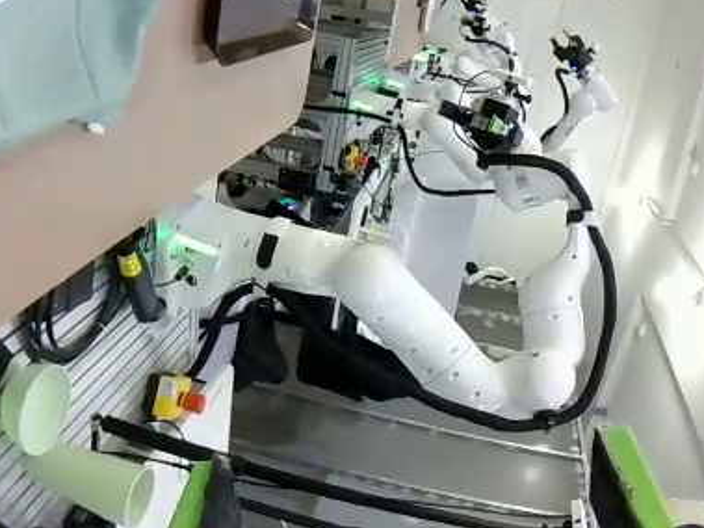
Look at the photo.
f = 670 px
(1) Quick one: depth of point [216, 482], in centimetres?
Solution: 11.8 cm
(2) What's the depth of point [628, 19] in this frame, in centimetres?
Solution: 400.7 cm
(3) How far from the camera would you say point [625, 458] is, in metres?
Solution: 0.114 m
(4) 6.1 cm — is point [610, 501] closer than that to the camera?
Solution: no
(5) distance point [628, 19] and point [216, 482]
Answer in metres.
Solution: 4.614 m
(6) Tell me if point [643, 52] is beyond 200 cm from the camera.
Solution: yes
